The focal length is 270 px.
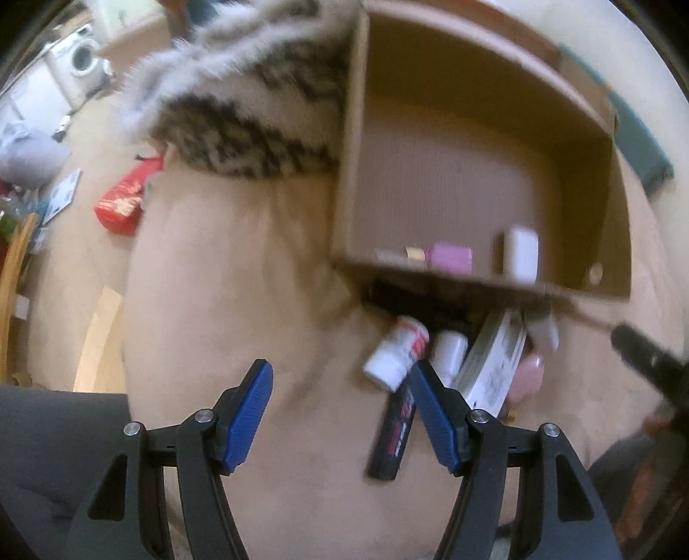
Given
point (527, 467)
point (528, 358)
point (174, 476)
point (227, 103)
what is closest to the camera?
point (527, 467)

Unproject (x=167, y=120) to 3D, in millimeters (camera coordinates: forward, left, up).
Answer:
(174, 170, 167)

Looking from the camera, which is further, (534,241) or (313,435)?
(534,241)

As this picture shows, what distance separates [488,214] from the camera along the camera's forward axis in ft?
0.731

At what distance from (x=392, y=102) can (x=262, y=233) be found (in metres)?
0.180

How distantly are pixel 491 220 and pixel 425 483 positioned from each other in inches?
9.53

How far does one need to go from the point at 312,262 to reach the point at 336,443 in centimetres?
13.6

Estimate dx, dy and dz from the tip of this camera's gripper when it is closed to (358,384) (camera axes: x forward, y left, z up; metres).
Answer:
(0.049, -0.011, -0.030)

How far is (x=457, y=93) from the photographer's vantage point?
178 mm

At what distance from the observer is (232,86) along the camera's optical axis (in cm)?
15.8

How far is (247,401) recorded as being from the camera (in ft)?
0.273

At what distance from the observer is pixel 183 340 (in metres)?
0.173

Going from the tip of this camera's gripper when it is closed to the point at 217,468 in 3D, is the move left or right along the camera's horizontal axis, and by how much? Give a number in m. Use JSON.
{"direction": "left", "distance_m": 0.036}

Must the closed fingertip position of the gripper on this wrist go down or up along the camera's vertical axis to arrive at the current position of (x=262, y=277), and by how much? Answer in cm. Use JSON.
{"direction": "up", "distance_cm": 4.6}

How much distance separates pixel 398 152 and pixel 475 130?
0.335ft

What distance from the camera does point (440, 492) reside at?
159mm

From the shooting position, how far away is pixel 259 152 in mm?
209

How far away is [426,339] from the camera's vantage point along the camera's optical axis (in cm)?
17.7

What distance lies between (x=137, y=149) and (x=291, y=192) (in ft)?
3.806

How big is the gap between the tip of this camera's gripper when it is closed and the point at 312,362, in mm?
56

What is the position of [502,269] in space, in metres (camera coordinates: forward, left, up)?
(0.223, -0.155, 0.022)

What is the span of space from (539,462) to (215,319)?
0.668ft

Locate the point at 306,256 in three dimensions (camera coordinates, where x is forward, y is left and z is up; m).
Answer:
(0.202, 0.027, 0.028)

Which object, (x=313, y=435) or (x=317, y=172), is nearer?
(x=313, y=435)

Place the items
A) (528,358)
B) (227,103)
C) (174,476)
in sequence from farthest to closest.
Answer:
(528,358) > (227,103) > (174,476)

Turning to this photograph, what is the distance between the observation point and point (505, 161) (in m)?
0.223

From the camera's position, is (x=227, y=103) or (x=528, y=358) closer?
(x=227, y=103)
